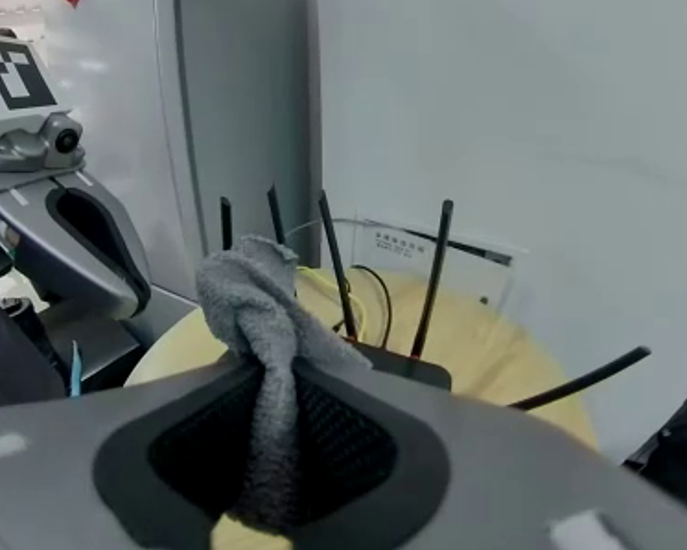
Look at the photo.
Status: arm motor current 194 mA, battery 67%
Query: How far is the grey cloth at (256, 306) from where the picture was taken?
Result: 4.1 in
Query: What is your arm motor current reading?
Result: 194 mA
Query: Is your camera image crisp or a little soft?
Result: A little soft and blurry
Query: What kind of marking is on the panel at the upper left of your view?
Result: A black-and-white square marker pattern
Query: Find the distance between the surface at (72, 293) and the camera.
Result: 4.1 in
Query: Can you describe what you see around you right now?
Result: A grey towel hangs over the dark opening of a grey gripper in the foreground. Behind it, a black device with several upright antennas sits on a round, pale wooden surface against a plain light wall. On the left there is another grey robotic part with a black-and-white marker above it.
